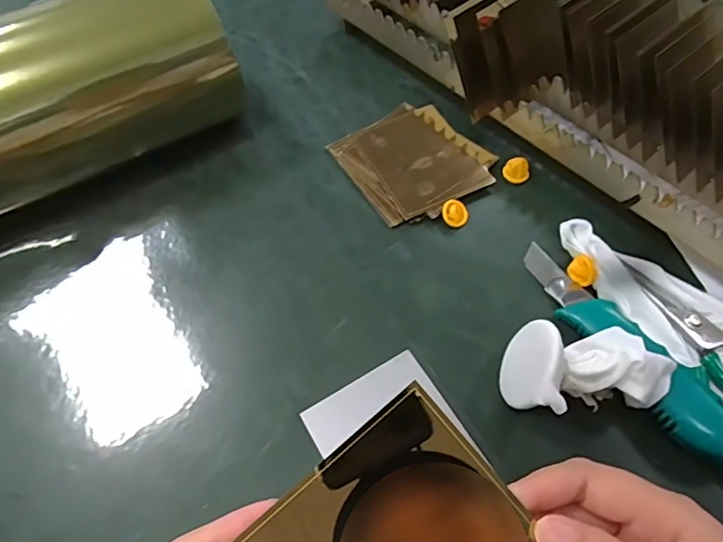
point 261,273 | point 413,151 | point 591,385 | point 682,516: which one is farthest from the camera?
point 413,151

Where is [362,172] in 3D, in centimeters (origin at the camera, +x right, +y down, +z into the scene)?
(0.2, -7.8, 41.6)

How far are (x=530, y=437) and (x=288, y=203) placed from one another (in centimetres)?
24.0

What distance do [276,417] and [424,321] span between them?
11.2 cm

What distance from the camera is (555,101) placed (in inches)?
16.14

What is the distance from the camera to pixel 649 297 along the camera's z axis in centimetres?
33.8

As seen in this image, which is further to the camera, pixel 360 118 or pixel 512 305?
pixel 360 118

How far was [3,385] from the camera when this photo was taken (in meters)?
0.336

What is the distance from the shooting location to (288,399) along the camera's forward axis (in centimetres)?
32.2

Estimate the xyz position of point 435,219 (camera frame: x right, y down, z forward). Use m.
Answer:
(0.056, -0.039, 0.390)

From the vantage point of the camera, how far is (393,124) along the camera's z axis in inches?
16.85

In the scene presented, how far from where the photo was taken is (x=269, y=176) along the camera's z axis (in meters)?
0.422

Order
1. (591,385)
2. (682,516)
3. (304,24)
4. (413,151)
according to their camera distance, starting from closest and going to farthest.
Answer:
(682,516)
(591,385)
(413,151)
(304,24)

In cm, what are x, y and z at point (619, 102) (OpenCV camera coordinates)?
(17.9, -11.7, 35.5)

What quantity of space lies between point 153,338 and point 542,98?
34.5cm

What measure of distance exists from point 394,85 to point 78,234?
28.8 centimetres

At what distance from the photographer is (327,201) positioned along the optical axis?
41.0 cm

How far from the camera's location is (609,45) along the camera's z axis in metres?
0.335

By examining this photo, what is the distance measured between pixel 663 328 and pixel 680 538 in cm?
16.2

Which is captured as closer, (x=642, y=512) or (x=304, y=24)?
(x=642, y=512)

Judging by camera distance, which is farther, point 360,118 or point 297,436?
point 360,118

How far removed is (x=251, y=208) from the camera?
1.327 ft

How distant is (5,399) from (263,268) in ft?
0.574
